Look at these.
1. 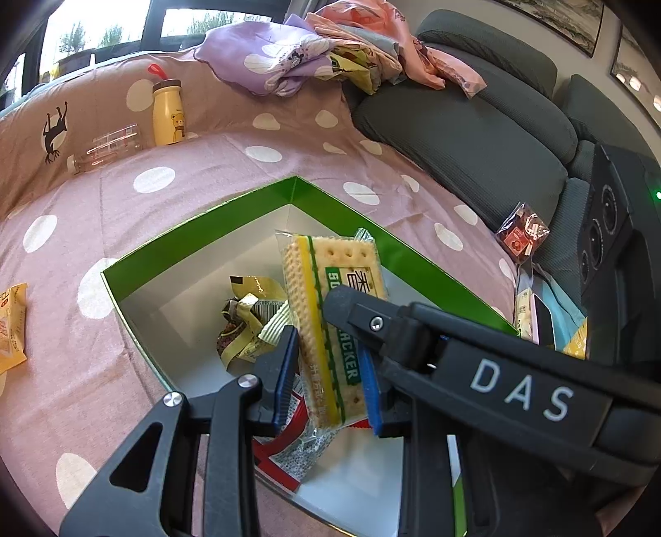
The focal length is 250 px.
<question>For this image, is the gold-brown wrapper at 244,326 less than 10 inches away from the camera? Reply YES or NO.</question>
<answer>YES</answer>
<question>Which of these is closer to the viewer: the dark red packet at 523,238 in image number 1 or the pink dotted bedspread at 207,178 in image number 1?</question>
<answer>the pink dotted bedspread</answer>
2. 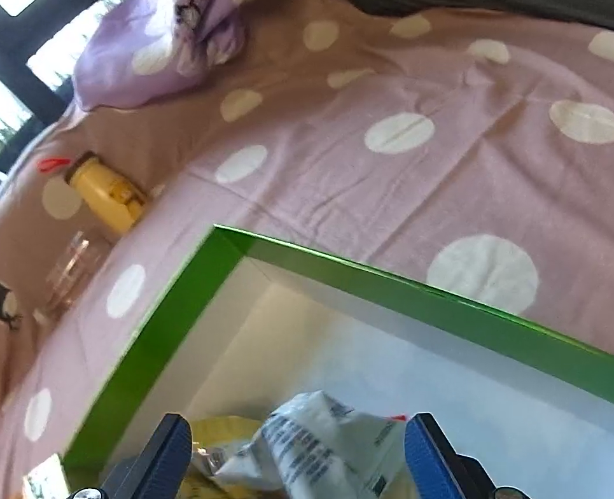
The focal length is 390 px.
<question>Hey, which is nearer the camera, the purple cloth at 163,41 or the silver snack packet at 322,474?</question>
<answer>the silver snack packet</answer>
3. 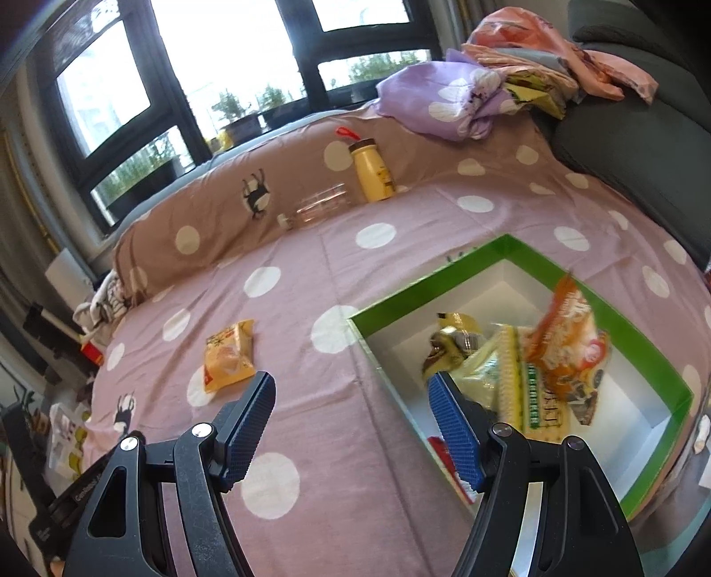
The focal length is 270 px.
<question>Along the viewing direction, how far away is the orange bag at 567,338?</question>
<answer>around 4.9 inches</answer>
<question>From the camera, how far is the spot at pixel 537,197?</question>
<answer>around 16.2 inches</answer>
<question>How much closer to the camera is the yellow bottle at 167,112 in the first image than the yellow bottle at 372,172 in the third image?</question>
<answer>7.1 inches</answer>
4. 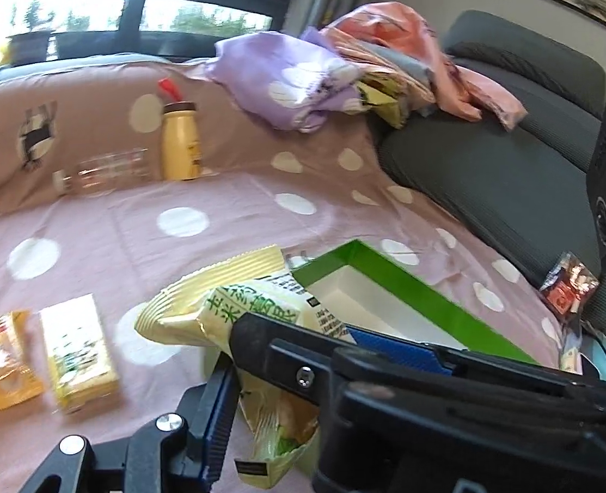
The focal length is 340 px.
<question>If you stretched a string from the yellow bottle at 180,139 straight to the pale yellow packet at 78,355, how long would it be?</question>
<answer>around 15.6 inches</answer>
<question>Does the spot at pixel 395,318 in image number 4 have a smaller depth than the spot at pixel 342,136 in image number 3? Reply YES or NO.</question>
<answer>YES</answer>
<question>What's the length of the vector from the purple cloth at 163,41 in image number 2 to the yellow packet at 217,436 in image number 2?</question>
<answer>around 19.3 inches</answer>
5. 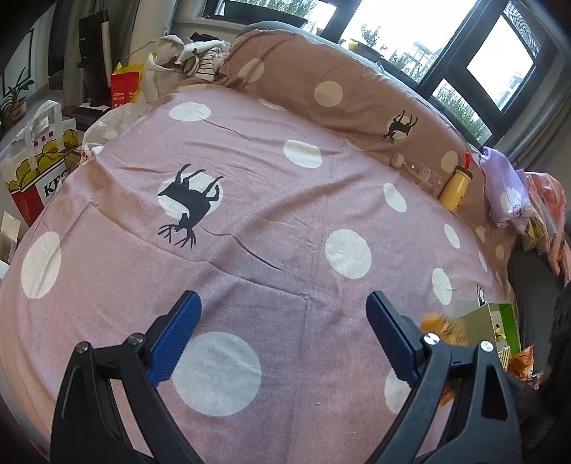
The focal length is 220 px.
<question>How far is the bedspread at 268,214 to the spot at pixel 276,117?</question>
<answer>around 9.2 inches</answer>
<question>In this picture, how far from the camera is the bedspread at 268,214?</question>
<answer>around 9.1 inches</answer>
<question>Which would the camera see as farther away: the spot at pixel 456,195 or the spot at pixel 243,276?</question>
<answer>the spot at pixel 456,195</answer>
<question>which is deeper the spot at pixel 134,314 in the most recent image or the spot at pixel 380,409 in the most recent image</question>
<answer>the spot at pixel 380,409 in the most recent image</answer>
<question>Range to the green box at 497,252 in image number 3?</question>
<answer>around 10.3 inches</answer>
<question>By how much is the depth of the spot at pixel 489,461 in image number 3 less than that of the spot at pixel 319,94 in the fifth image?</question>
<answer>14.1 inches</answer>
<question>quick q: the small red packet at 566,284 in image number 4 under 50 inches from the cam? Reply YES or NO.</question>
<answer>YES</answer>
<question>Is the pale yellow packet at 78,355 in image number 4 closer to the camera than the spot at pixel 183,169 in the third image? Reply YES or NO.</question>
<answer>YES</answer>
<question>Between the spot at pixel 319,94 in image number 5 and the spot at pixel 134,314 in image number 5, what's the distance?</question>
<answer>around 20.3 inches</answer>
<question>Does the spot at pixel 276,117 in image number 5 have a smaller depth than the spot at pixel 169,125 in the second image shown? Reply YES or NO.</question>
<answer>YES</answer>
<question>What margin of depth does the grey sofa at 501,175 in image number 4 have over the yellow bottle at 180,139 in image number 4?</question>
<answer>around 6.7 inches</answer>
